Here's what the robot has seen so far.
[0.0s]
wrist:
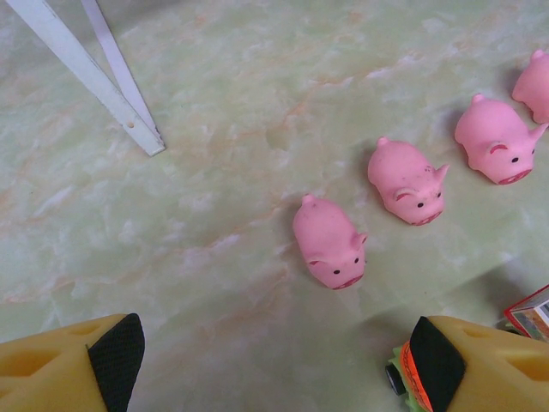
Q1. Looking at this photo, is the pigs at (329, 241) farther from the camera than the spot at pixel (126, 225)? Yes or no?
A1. no

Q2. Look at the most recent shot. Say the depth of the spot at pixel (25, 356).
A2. Maybe 7.1 cm.

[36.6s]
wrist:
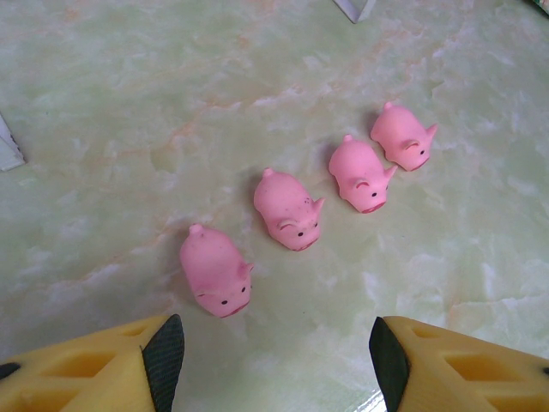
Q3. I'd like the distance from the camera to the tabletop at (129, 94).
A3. Looks like 22.2 cm.

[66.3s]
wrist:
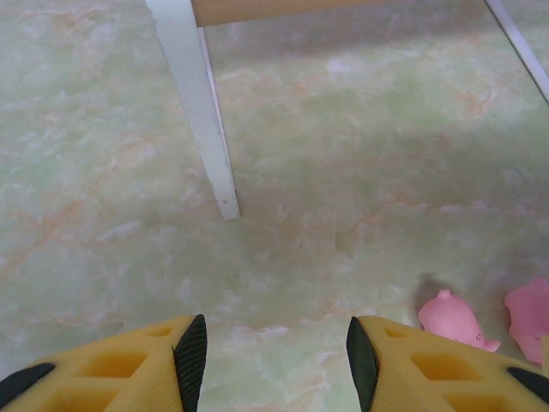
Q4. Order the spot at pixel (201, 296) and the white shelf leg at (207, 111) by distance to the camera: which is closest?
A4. The white shelf leg at (207, 111) is in front.

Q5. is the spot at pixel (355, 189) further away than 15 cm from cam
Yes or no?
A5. yes

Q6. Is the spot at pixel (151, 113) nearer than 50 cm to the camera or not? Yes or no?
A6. yes

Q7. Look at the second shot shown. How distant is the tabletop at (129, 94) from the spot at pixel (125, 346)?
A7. 19.5 cm

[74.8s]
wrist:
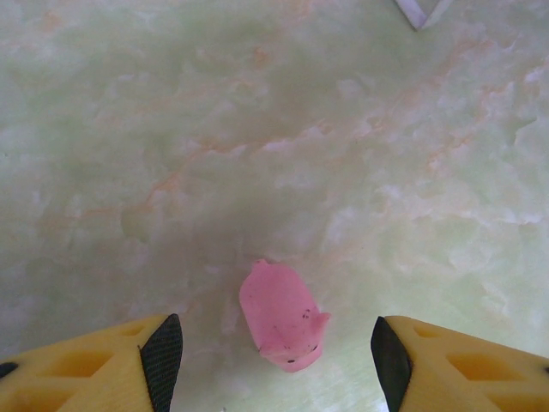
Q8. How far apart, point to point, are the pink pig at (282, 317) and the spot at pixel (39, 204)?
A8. About 13.0 cm.

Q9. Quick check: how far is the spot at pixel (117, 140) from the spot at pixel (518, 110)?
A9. Somewhere around 23.9 cm.

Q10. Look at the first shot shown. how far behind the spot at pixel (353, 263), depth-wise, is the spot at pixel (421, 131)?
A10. 4.6 cm.

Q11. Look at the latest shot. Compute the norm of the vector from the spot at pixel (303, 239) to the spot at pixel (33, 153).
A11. Estimated: 14.5 cm.

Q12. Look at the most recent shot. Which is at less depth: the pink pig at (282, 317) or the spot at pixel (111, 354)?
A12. The spot at pixel (111, 354) is nearer the lens.

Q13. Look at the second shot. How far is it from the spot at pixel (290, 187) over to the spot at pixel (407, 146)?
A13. Looks like 9.1 cm.

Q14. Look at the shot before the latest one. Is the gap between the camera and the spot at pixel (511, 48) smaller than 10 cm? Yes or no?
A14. no

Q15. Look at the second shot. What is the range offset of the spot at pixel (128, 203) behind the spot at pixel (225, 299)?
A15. Close to 3.0 cm.

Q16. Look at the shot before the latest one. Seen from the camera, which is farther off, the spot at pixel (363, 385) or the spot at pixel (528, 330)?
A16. The spot at pixel (528, 330) is further.

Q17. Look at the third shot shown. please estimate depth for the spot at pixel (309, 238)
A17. 23.3 cm, roughly.

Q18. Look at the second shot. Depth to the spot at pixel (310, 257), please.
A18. Close to 20.6 cm.

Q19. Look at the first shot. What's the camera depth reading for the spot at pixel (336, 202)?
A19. It's roughly 19.8 cm from the lens.

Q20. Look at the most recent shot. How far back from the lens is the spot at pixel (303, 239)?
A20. The camera is 17.3 cm from the spot at pixel (303, 239).

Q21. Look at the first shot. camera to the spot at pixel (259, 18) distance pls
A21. About 26.3 cm.

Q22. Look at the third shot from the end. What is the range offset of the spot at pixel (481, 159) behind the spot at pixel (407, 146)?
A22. 4.0 cm farther.

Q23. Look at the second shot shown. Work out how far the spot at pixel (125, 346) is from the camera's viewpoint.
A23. 7.0 cm, roughly.

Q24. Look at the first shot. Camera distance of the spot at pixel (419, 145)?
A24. About 20.5 cm.

